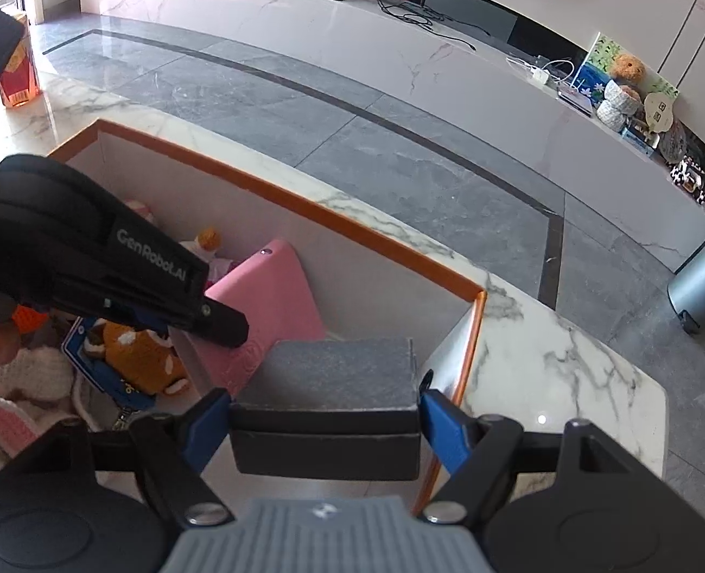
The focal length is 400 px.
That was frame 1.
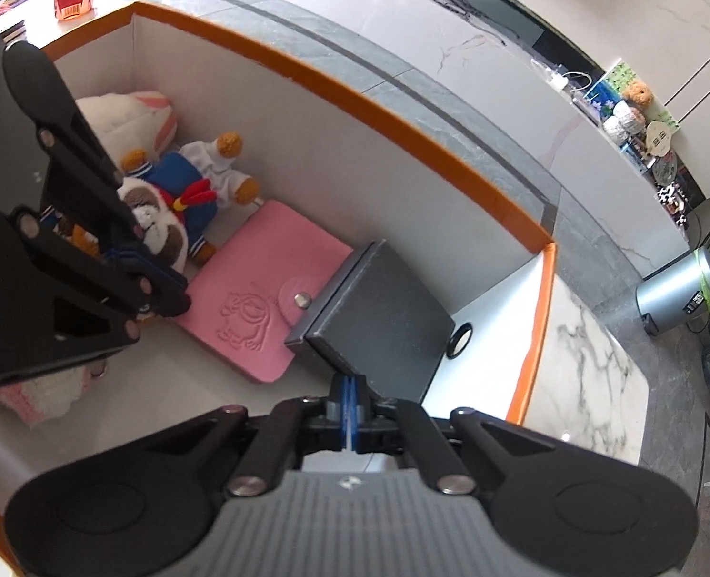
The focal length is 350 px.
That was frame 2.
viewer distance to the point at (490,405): 0.4 ft.
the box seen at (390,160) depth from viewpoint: 0.5 ft.
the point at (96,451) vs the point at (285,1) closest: The point at (96,451).
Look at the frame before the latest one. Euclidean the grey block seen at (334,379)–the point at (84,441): 0.3 ft.
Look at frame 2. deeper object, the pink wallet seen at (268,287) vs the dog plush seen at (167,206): The pink wallet.
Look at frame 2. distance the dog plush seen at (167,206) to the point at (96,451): 0.4 ft.
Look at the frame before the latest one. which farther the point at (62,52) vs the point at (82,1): The point at (82,1).
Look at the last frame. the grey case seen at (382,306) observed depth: 0.6 ft.
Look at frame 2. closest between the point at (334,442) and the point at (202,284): The point at (334,442).
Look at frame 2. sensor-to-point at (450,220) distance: 0.6 ft.
